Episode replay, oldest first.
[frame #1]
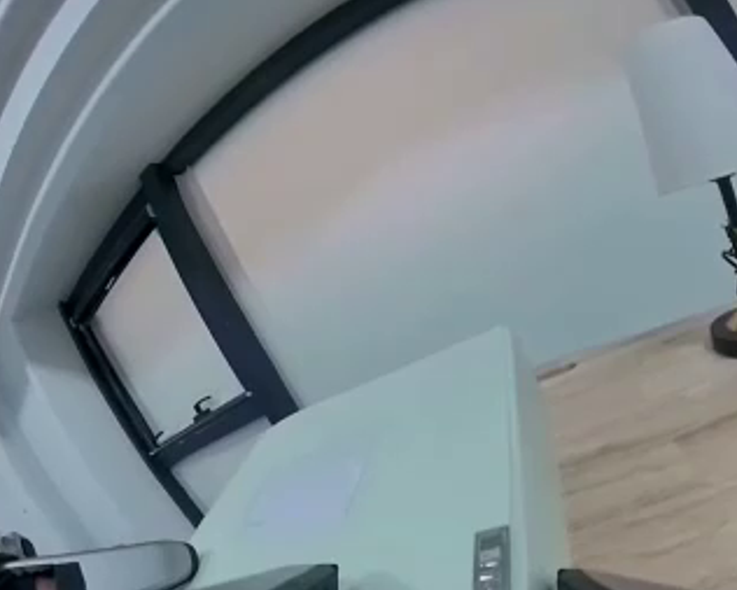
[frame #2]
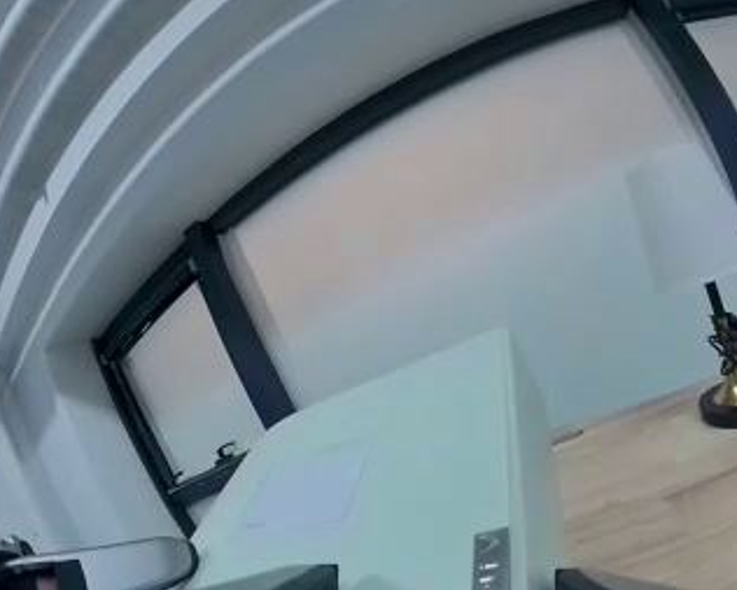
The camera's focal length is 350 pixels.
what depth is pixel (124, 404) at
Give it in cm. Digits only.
158.6
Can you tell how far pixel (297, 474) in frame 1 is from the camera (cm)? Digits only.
14.9
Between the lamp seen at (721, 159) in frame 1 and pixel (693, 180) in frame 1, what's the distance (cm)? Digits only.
3.5
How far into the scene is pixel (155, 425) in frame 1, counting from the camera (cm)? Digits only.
155.1
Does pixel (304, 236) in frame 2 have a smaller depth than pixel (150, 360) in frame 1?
yes
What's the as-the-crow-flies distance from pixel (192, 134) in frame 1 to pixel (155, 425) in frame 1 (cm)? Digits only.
125.0
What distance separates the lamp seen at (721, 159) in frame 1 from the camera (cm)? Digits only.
24.0
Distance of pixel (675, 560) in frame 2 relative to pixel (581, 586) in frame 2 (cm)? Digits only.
29.1
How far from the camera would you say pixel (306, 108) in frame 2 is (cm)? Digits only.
104.7
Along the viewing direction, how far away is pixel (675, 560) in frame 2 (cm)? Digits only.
17.2
